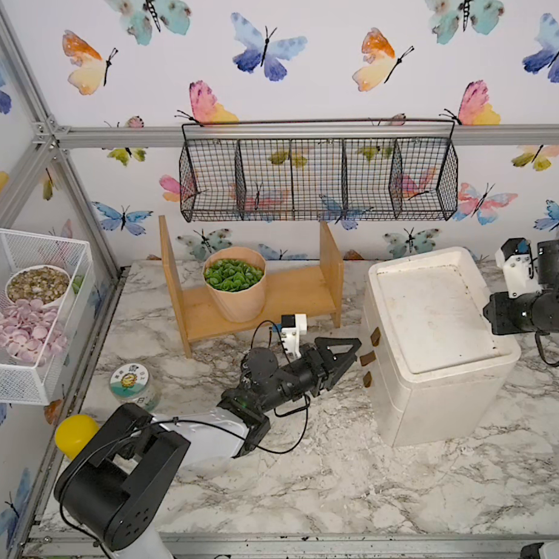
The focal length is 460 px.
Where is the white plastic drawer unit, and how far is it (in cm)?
(440, 376), 73.1 cm
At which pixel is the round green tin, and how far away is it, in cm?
(128, 381), 92.1 cm
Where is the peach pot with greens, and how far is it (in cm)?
(235, 277), 93.8 cm
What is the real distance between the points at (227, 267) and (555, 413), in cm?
75.7
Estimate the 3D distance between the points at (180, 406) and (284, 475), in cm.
27.2
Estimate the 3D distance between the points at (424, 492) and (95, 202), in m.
0.983
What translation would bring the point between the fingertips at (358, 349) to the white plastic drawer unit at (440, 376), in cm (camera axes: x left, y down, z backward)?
-12.4, 3.7, 7.4
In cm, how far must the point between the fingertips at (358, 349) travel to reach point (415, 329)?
10.7
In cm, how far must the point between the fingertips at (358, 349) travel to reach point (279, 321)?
14.7
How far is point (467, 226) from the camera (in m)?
1.168
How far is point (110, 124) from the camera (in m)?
0.955
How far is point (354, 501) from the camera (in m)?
0.855
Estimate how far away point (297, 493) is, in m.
0.864
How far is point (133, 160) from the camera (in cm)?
102.0
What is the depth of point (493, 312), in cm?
70.3
